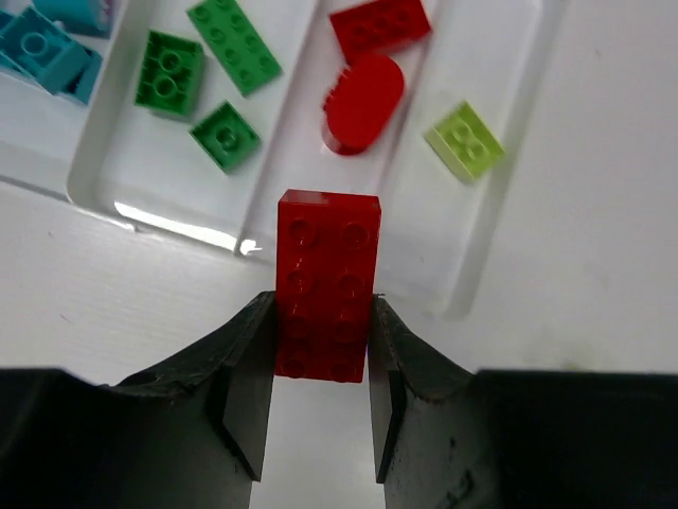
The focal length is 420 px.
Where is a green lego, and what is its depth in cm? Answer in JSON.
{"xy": [173, 66], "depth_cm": 26.0}
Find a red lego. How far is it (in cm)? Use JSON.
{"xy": [328, 230], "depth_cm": 12.9}
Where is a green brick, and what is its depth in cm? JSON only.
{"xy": [222, 23], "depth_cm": 26.9}
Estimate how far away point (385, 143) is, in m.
0.298
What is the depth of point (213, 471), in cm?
7.3
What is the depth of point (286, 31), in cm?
28.5
